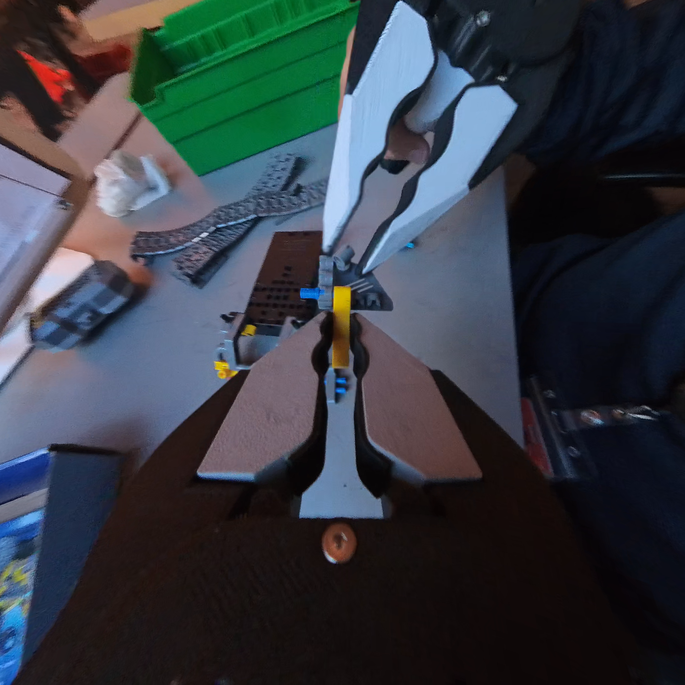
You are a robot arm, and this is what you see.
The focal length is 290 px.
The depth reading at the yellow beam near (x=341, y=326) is 13.7 cm.
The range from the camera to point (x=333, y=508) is 20.0 cm.
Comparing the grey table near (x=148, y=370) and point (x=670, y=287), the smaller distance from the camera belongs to point (x=670, y=287).
